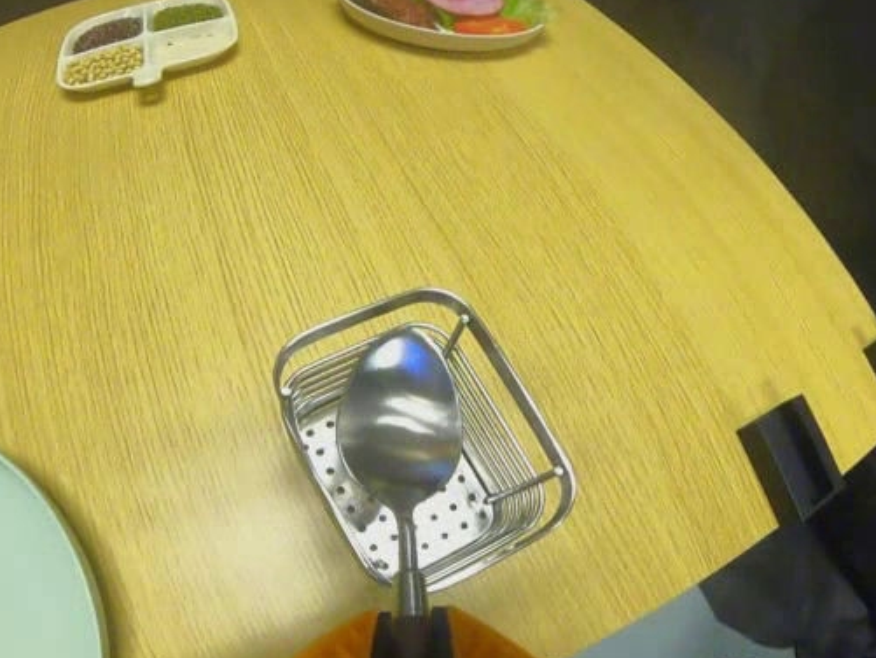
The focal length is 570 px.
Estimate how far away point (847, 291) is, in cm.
40.6
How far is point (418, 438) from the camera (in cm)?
15.9
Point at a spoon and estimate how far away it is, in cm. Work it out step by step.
Pixel: (401, 401)
Endpoints: (352, 474), (451, 474)
Apparent span = 451 − 352 = 99 px
True span ≈ 2.8 cm
Distance = focal length × true span / apparent span = 570 × 2.8 / 99 = 16.1 cm
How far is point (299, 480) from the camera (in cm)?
26.1
